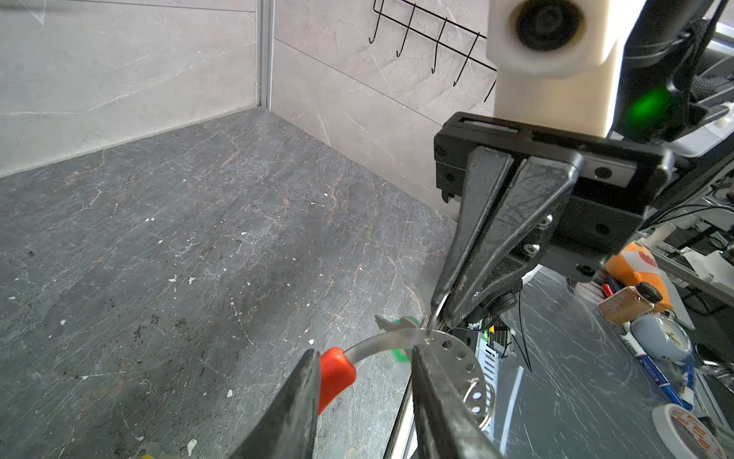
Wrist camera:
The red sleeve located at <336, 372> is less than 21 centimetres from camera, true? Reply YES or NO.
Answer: YES
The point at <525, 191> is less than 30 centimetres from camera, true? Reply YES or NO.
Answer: YES
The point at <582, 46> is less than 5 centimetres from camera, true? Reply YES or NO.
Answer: NO
